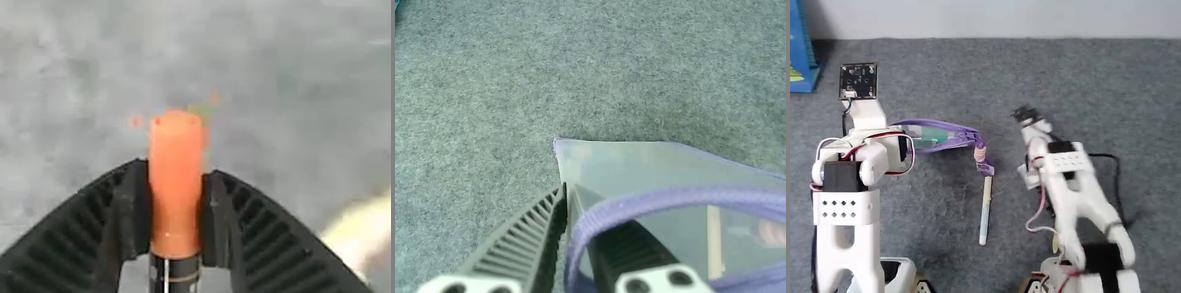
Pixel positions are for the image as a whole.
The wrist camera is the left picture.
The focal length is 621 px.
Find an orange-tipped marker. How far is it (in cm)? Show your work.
Pixel: (176, 151)
Endpoints: (149, 262), (199, 262)
Apparent size = 199 - 149 = 50 px
Physical size: about 1.0 cm
Distance from the camera = focal length * physical size / apparent size = 621 * 1.0 / 50 = 12.4 cm
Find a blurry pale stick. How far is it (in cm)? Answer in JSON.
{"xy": [383, 217], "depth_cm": 16.1}
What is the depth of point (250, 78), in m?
0.152
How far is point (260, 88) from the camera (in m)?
0.153
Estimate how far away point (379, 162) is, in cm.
15.8
